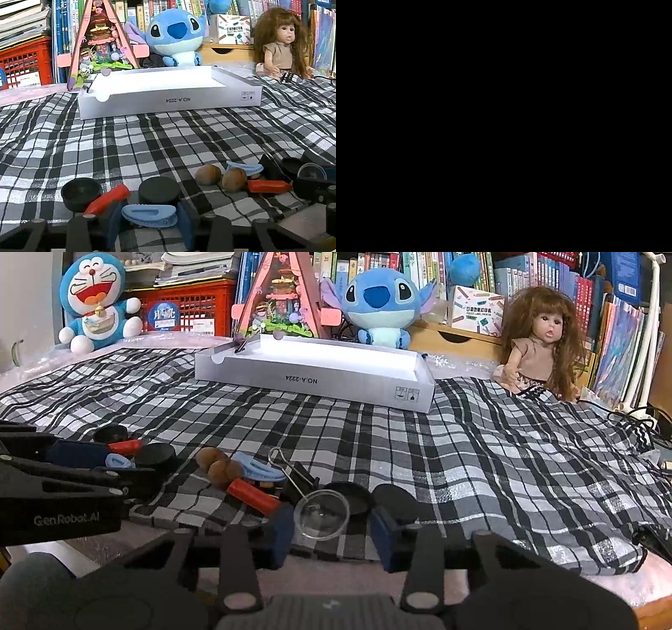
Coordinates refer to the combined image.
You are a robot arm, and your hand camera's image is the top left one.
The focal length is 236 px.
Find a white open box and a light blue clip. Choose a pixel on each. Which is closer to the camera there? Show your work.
White open box: pixel (168, 102), depth ≈ 34.4 cm
Light blue clip: pixel (150, 215), depth ≈ 15.2 cm
Depths: 15.2 < 34.4
Answer: light blue clip
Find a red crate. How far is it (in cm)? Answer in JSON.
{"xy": [17, 64], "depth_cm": 54.3}
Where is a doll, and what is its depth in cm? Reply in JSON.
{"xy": [283, 45], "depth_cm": 57.0}
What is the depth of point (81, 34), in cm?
47.4
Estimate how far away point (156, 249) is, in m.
0.14
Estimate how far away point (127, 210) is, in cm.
15.6
